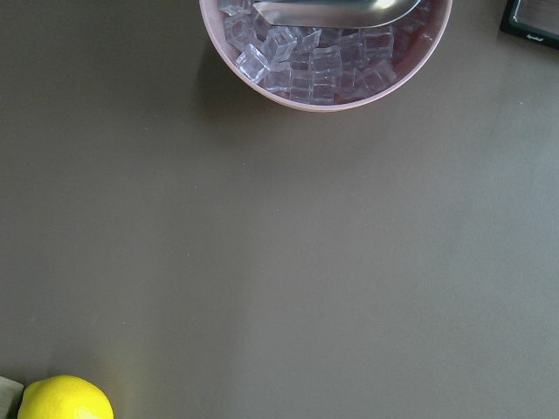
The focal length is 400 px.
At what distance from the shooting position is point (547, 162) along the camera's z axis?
40.9cm

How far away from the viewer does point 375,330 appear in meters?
0.409

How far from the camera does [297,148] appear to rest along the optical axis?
16.25 inches

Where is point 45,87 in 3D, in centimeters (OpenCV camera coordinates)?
(-24.3, -12.5, 41.7)

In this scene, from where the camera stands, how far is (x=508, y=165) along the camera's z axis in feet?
1.343

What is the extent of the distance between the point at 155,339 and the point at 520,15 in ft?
1.620

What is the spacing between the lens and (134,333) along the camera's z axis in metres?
0.413

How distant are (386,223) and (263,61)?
0.197m

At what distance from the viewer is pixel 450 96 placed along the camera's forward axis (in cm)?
41.1

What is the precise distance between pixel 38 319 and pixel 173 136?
0.766ft

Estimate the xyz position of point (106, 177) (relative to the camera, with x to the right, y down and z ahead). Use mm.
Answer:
(-179, -31, 415)

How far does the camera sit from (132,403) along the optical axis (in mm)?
412

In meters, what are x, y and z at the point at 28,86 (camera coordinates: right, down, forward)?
(-0.261, -0.126, 0.417)

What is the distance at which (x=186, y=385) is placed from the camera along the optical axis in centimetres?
41.2

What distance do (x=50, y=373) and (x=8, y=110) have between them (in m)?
0.275

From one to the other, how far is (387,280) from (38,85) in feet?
1.347

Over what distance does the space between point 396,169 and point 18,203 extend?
0.389 metres

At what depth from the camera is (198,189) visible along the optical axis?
413 mm
